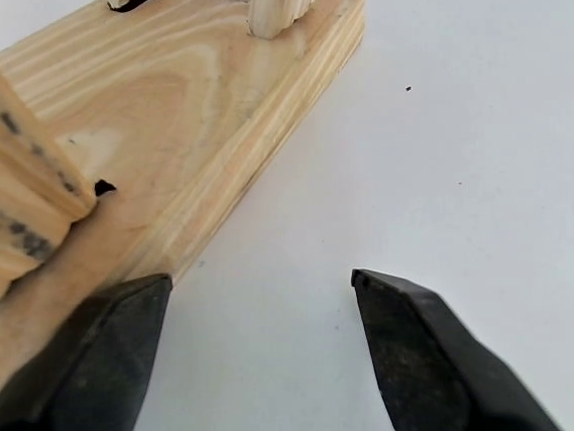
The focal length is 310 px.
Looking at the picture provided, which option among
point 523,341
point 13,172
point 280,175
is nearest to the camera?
point 13,172

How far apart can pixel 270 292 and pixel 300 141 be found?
0.241ft

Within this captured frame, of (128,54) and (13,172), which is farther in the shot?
(128,54)

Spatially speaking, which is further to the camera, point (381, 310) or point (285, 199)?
point (285, 199)

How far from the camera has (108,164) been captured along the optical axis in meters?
0.103

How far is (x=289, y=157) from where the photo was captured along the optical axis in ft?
0.457

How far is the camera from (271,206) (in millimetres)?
125

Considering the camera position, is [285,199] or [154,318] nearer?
[154,318]

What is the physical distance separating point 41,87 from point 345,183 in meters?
0.140

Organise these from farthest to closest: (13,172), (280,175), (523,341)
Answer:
(280,175), (523,341), (13,172)

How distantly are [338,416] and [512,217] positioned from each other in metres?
0.096

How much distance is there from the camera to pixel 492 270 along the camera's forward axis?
108 millimetres

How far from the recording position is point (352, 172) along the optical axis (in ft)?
0.435

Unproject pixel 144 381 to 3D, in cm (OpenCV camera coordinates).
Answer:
(-3.6, 4.1, 7.2)

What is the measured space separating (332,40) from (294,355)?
5.20 inches

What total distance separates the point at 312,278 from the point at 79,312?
0.229 ft

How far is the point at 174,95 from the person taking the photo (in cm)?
12.2

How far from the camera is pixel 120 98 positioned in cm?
12.5

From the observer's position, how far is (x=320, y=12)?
5.95 inches

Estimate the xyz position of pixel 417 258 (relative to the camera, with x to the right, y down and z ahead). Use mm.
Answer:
(46, 16, 110)

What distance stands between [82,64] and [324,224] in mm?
133

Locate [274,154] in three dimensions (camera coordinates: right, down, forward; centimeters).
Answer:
(-0.6, -2.6, 13.8)

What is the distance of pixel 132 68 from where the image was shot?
13.7 cm
